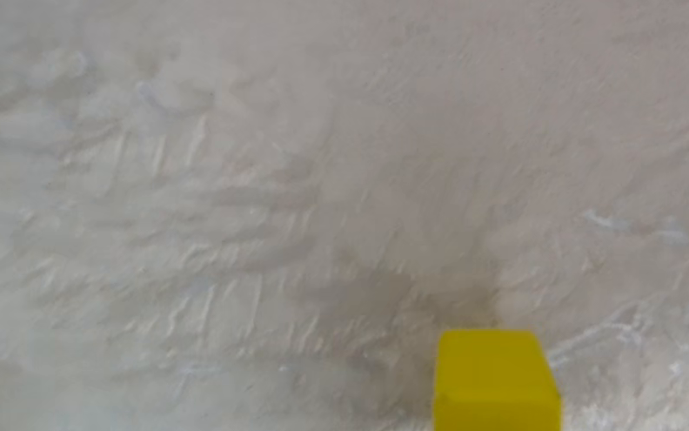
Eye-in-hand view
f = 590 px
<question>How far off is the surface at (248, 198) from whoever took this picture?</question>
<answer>12.7 cm</answer>
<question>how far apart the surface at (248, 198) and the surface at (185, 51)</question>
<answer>3.0 cm</answer>
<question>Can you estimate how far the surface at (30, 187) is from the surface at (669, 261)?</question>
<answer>13.2 cm</answer>
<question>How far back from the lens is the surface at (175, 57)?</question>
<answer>12.6 cm</answer>
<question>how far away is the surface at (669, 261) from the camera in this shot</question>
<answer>12.2 cm</answer>
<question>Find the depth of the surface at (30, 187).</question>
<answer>13.0 cm</answer>
